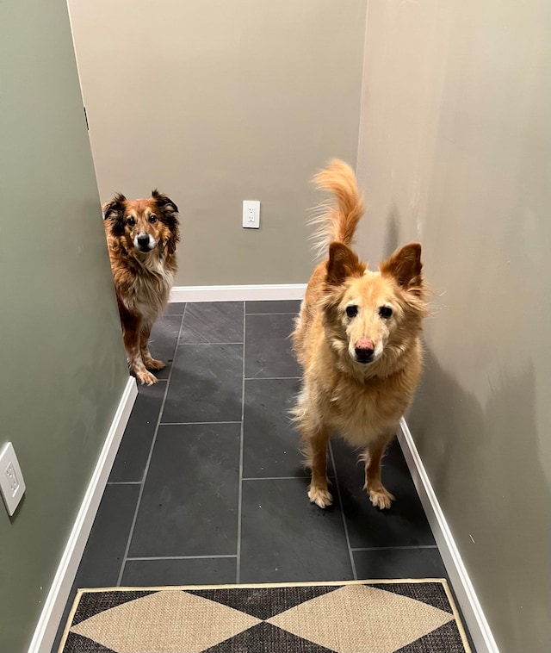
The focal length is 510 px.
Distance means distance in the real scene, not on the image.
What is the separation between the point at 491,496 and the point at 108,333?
1.38m

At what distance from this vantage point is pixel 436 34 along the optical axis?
1466 millimetres

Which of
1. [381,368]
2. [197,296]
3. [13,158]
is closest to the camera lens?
[13,158]

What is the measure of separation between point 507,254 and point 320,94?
1733 millimetres

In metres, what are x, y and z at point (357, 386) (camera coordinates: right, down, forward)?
(0.23, 0.17, 1.43)

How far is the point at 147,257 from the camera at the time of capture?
86.0 inches

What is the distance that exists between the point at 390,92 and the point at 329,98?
0.60m

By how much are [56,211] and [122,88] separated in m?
1.33

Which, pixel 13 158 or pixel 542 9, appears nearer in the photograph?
pixel 542 9

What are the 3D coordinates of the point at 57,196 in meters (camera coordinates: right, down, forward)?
(-0.61, -0.36, 1.41)

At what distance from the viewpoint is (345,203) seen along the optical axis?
1.89 m

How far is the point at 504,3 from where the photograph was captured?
3.52 feet

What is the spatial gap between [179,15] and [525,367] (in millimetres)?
2184

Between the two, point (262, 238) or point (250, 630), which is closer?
point (250, 630)

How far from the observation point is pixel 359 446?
1.78 m

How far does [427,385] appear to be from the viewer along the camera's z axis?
5.43 feet

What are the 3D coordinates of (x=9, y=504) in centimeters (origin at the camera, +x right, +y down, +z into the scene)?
(-59, 39, 112)

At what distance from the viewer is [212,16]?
2.32 metres

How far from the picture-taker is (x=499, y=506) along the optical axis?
1.18 m

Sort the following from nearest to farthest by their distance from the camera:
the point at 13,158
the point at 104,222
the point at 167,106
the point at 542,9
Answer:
the point at 542,9, the point at 13,158, the point at 104,222, the point at 167,106

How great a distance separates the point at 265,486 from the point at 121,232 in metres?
1.20

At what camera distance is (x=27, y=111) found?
1.24 meters
